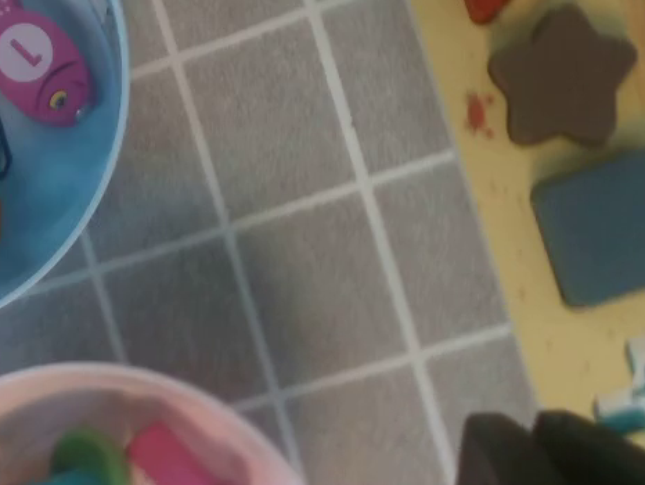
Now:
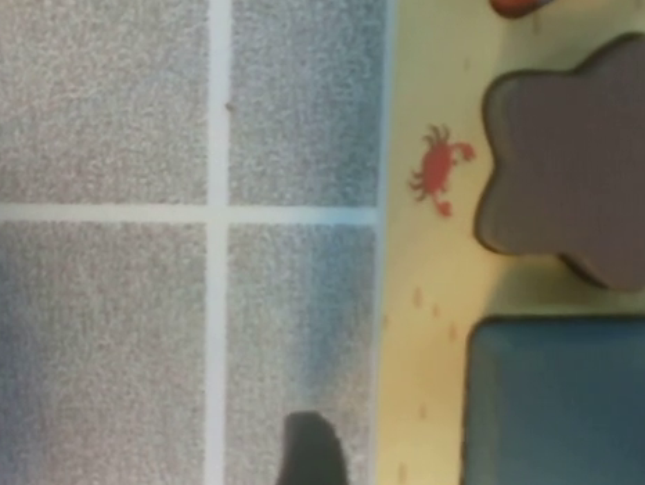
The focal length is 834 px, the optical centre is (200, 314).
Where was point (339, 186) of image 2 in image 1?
[427, 144]
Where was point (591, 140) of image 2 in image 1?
[557, 71]
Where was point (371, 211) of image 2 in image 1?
[449, 150]
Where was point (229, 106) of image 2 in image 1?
[352, 124]
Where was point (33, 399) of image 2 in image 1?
[293, 321]
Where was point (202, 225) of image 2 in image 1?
[358, 192]
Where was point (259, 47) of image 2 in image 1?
[359, 90]
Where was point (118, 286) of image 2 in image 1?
[321, 241]
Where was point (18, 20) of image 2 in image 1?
[230, 121]
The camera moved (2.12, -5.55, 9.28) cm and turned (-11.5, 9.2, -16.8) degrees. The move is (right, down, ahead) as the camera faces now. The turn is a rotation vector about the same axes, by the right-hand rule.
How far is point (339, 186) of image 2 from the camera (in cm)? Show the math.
In image 1: (427, 144)
Lens distortion: small
Without the rotation = (427, 144) rotated by (11.5, -9.2, 16.8) degrees = (362, 28)
Disparity in y = 28 - 186 = -158 px
Pixels from centre = 28 - 314 = -286 px
Depth = (focal length × move down - pixels from centre × move ahead) / disparity = (834 × (-5.55) - (-286) × 9.28) / (-158) = (-4628.7 - (-2654.08)) / (-158) = -1974.62 / (-158) = 12.5 cm
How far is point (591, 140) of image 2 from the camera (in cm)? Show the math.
In image 1: (557, 71)
Lens distortion: small
Without the rotation = (557, 71) rotated by (11.5, -9.2, 16.8) degrees = (505, -1)
Disparity in y = -1 - 140 = -141 px
Pixels from centre = -1 - 314 = -315 px
Depth = (focal length × move down - pixels from centre × move ahead) / disparity = (834 × (-5.55) - (-315) × 9.28) / (-141) = (-4628.7 - (-2923.2)) / (-141) = -1705.5 / (-141) = 12.1 cm
